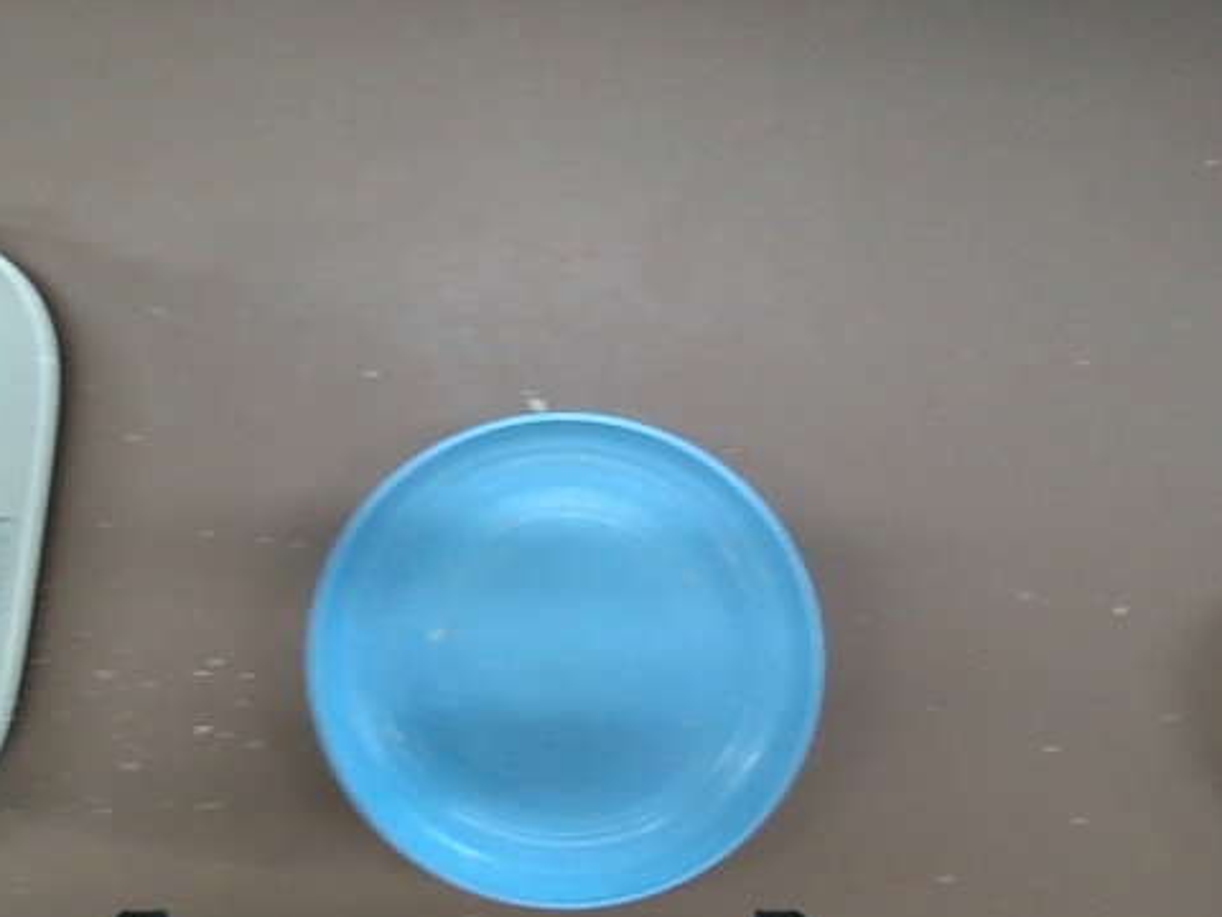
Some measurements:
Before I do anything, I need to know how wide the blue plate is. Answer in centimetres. 19.9 centimeters
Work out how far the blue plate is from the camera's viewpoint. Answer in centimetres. 40.0 centimeters
